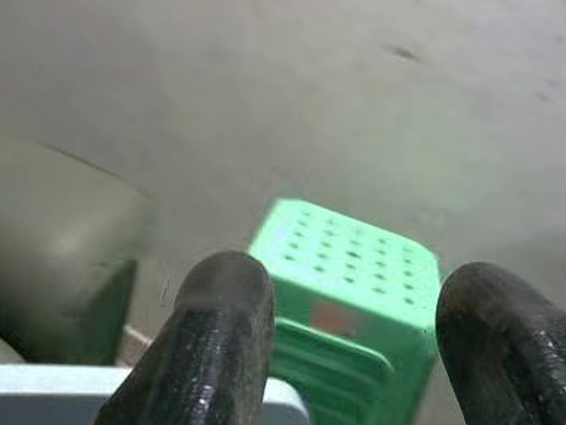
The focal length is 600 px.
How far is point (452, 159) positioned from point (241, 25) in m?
0.409

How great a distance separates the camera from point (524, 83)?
848mm

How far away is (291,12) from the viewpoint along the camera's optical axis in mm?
947

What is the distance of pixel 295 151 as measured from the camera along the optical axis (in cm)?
99.5

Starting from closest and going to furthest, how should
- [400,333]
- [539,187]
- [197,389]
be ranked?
[197,389]
[400,333]
[539,187]

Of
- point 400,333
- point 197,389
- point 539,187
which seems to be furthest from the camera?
point 539,187

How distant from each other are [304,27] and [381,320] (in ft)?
1.645

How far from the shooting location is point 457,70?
87.6cm

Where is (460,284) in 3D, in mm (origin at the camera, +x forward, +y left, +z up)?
(92, -28, -11)

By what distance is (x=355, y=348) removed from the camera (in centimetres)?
69.5

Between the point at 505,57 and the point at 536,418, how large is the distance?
2.886 feet

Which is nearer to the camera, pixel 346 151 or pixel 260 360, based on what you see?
pixel 260 360

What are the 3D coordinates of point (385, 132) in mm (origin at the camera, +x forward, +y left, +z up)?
(931, -165, 127)

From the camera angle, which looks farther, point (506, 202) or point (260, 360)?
point (506, 202)

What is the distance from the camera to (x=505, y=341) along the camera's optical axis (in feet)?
0.234

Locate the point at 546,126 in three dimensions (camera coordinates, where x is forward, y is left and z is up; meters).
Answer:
(0.848, -0.389, 0.127)

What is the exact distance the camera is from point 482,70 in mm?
864

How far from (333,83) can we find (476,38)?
0.227 metres

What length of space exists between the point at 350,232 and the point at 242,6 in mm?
426

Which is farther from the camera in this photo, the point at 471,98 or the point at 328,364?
the point at 471,98

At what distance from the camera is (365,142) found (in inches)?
37.27

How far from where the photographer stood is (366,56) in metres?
0.918

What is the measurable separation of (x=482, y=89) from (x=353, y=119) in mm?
202
